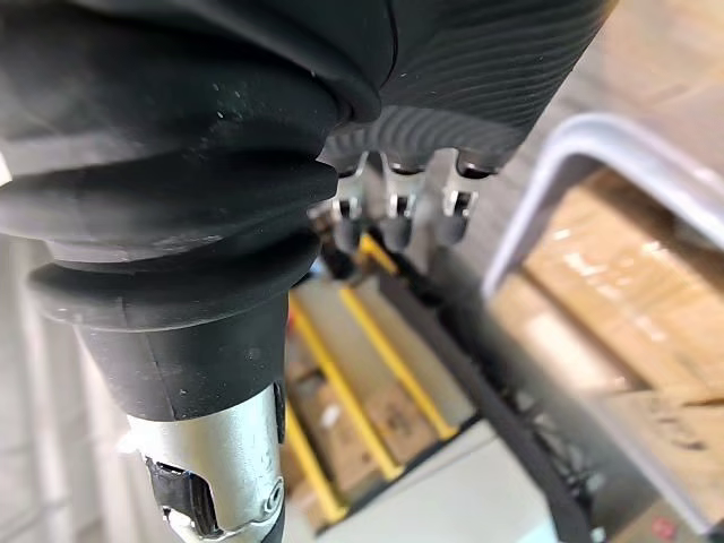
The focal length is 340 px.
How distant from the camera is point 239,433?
0.081m

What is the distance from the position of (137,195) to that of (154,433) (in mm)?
55

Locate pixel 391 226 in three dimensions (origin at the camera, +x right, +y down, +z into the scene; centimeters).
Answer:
(2.2, -3.3, 18.9)

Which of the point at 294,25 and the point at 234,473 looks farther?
the point at 234,473

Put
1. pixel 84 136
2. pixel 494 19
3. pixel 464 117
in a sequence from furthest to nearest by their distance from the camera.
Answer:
pixel 464 117 > pixel 494 19 > pixel 84 136

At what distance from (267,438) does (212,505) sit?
19 millimetres

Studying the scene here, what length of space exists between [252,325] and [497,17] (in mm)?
76

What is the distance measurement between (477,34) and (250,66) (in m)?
0.045

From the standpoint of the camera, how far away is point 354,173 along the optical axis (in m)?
0.141

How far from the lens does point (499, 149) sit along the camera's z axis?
107 millimetres

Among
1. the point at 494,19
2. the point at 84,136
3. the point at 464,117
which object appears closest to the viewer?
the point at 84,136

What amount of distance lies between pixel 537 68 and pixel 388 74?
0.036 meters

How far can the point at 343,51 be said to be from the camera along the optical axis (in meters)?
0.051

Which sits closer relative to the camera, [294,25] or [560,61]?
[294,25]

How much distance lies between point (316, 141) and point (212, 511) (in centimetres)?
8.9

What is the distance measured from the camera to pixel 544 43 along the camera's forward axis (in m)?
0.067

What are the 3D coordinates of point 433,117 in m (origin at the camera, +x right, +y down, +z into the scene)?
(0.021, -0.043, 0.086)

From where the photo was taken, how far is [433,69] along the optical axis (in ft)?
0.230

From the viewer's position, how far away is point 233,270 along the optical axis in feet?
0.204

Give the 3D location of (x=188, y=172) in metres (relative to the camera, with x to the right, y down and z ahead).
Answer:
(-0.023, -0.016, 0.047)

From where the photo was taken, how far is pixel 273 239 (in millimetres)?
69

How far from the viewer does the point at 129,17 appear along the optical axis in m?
0.037
